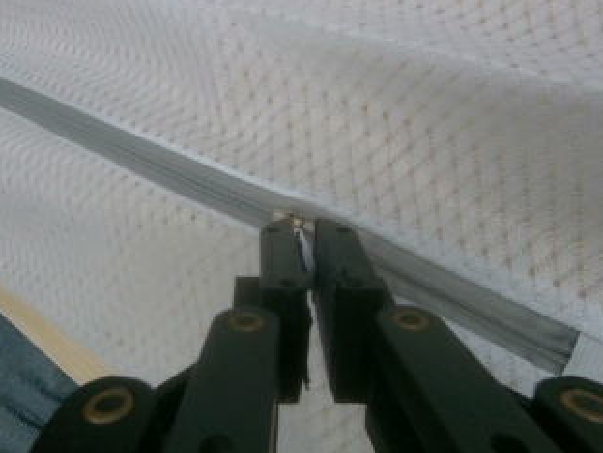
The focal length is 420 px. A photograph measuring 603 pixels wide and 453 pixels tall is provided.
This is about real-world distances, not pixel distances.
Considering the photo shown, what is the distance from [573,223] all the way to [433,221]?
40 millimetres

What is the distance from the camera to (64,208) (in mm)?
194

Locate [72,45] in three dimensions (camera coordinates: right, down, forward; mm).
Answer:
(-117, -92, 203)

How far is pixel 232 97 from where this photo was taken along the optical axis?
174 mm

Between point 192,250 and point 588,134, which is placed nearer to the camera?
point 588,134

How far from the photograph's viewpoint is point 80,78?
0.200 metres

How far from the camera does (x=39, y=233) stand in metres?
0.198

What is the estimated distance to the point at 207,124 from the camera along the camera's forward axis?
0.579 feet

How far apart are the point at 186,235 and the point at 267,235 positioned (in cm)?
8.1

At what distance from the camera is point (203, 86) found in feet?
0.584

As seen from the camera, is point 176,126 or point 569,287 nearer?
point 569,287

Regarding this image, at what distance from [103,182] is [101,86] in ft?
0.161

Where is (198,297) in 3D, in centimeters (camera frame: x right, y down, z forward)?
(-4.3, 2.9, 17.2)

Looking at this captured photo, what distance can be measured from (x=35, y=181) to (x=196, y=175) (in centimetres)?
9.4

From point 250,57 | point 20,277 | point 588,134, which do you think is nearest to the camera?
point 588,134

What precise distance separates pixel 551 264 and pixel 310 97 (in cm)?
10.0

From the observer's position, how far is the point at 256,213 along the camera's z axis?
0.165 metres

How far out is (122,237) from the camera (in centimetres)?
18.2

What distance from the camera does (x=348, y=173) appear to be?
0.156 m

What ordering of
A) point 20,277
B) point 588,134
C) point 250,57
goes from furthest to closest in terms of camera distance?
1. point 20,277
2. point 250,57
3. point 588,134

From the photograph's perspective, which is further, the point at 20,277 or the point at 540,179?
the point at 20,277

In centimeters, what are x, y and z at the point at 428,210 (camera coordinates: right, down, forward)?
(4.2, -0.6, 14.6)

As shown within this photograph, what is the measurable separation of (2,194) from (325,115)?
6.82 inches
